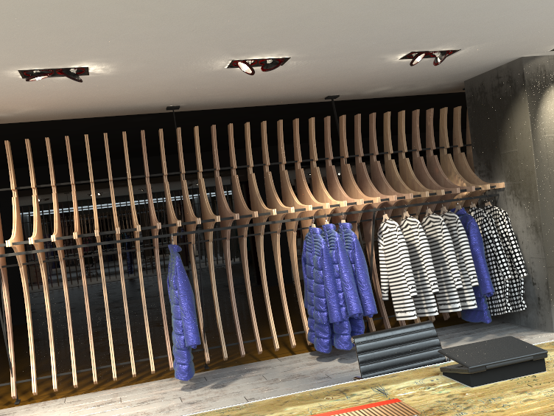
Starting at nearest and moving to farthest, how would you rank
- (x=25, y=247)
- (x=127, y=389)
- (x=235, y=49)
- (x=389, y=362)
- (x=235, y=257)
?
(x=389, y=362), (x=235, y=49), (x=127, y=389), (x=25, y=247), (x=235, y=257)

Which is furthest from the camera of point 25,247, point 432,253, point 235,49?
point 25,247

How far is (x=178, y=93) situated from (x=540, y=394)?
481cm

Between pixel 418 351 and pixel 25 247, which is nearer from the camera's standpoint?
pixel 418 351

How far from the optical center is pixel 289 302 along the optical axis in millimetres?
11009

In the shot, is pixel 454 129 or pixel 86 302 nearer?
pixel 86 302

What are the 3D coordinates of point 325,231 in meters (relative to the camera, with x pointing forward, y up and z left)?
(6.51, -0.24, -0.49)

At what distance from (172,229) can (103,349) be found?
118 inches

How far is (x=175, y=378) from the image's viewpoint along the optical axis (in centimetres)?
599

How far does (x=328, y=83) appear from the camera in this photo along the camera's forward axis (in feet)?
22.1

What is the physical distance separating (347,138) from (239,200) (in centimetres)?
742

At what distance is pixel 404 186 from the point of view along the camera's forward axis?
7190 mm

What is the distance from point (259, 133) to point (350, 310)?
574 cm

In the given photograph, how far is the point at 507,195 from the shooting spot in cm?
692

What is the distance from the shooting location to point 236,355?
24.0 feet

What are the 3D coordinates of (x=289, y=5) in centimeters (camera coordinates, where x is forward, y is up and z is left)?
(402, 124, -8)

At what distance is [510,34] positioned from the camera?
17.8 feet

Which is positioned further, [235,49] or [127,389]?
[127,389]

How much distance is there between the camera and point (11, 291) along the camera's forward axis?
40.8 feet

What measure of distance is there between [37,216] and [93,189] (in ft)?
1.90

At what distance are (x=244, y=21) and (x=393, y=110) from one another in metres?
6.41

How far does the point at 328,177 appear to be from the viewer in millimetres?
7407

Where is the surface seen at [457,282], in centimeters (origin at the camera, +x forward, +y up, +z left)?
(636, -74, -178)
